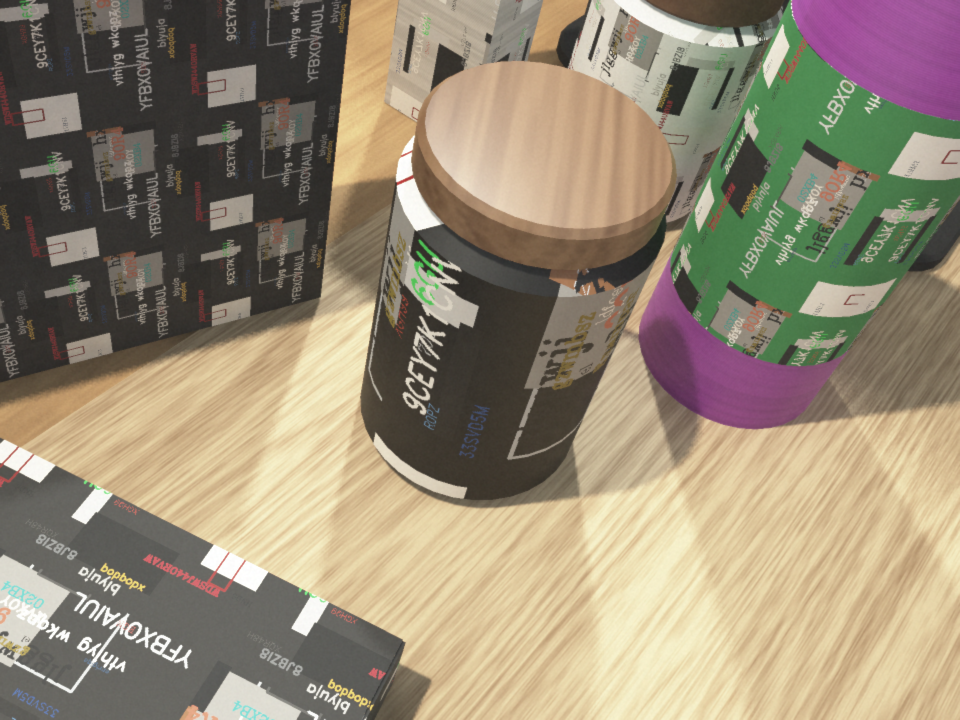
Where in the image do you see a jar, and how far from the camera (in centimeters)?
(509, 273), 26.9 centimeters

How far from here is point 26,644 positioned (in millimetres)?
267

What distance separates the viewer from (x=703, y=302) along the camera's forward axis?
368 mm

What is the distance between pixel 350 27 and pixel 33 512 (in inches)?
12.35

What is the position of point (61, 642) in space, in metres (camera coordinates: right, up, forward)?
(-0.109, -0.073, 0.268)

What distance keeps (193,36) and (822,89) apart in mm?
177

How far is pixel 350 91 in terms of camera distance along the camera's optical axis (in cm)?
48.4

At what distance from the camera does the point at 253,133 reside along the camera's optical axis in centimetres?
32.1

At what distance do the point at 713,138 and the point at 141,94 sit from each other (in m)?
0.235

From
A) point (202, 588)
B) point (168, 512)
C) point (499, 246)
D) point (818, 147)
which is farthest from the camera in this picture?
point (168, 512)

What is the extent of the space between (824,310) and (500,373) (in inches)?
4.81

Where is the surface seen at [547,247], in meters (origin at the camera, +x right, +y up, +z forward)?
(0.017, 0.028, 0.261)

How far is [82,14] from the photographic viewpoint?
0.263m

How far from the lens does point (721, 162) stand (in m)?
0.349

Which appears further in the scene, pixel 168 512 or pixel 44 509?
pixel 168 512

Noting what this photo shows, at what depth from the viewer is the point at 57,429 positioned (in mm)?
343

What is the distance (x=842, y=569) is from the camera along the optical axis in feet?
1.205

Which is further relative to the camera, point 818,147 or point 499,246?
point 818,147
